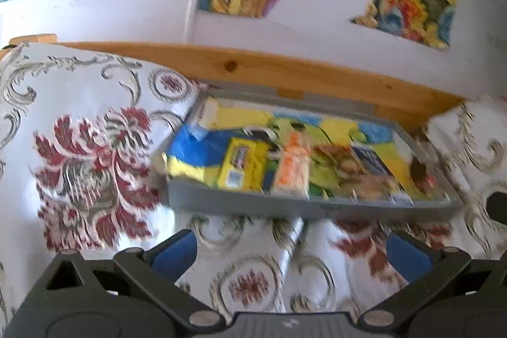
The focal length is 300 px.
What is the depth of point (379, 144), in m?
0.510
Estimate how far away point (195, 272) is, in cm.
25.5
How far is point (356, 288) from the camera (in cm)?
26.5
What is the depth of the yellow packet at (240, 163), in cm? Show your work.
Real size ≈ 5.2 cm
Edge pixels: (223, 161), (265, 168)
Size in pixels = √((265 - 223)² + (168 - 161)²) = 43 px
Distance = focal length × real size / size in pixels = 300 × 5.2 / 43 = 36.3 cm
